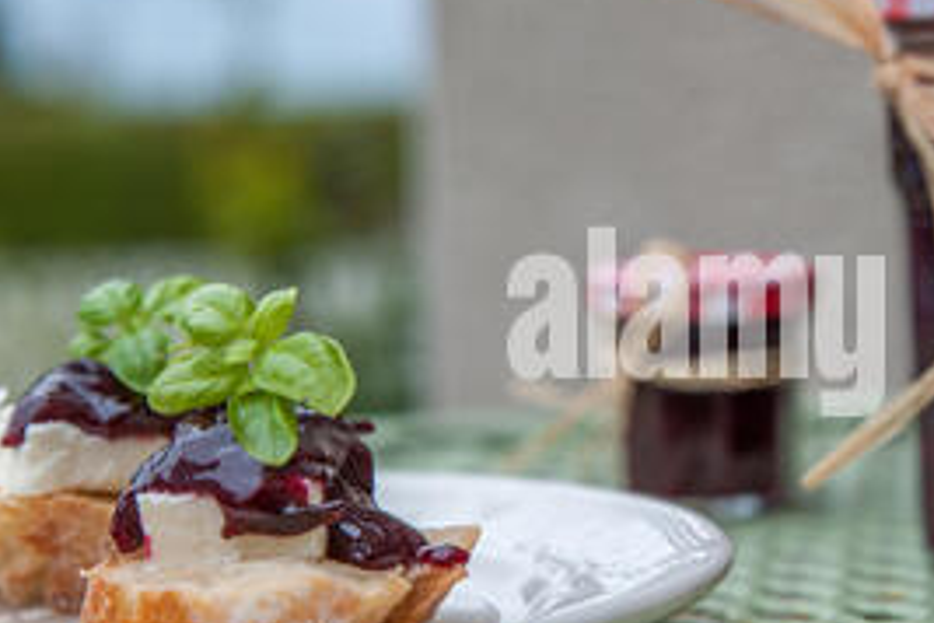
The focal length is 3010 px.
Estimate the real-world distance between the surface at 148,509 and the surface at 802,5. I need it in m. Roughly is fine.

0.16

Give me the difference in range between the surface at 918,180 and the slice of toasted bread located at 253,607, the first being farther. I need it in m. Roughly is fine.

0.10

Looking at this photo, what's the depth of the green herb garnish located at 218,355? I need it in m. Roughly is fine.

0.46

What's the z-distance of the surface at 148,509 from the camera? I need it in m. Roughly is fine.

0.46

Find the depth of the surface at 802,5. I need it in m. Roughly is fine.

0.55

From the camera, how far is the surface at 36,502? I need it in m. Roughly is fine.

0.51

